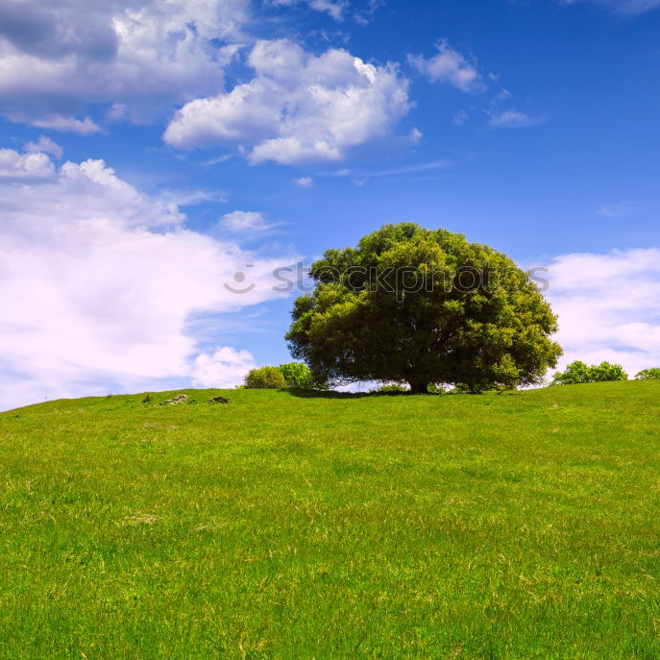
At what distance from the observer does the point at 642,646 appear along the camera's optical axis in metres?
8.25

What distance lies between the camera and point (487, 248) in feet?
214

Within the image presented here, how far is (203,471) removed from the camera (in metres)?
20.1

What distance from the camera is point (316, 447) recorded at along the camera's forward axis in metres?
25.1

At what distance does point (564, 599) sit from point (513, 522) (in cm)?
490

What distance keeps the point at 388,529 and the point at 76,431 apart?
21519mm

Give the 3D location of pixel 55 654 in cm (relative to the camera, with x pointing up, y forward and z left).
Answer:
(-378, 813, 318)

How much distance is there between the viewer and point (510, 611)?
9.19 metres

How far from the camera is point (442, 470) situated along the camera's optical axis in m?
21.4

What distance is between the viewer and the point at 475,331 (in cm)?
5855

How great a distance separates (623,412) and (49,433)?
31960 mm

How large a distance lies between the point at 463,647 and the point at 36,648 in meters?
5.14

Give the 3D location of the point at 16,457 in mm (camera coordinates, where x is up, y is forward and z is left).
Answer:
(-4013, 21677, 9872)

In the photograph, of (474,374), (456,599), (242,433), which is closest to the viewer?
(456,599)

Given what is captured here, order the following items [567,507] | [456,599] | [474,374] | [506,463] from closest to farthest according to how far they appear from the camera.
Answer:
[456,599]
[567,507]
[506,463]
[474,374]

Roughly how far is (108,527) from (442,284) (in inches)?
1848

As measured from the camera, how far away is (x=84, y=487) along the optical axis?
1707 cm

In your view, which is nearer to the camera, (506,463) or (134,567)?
(134,567)

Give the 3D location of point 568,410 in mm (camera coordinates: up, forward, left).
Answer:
(-5051, 39167, -14882)

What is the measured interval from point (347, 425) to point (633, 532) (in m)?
21.5

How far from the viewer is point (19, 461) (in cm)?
2078

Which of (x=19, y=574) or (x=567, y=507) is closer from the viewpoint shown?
(x=19, y=574)
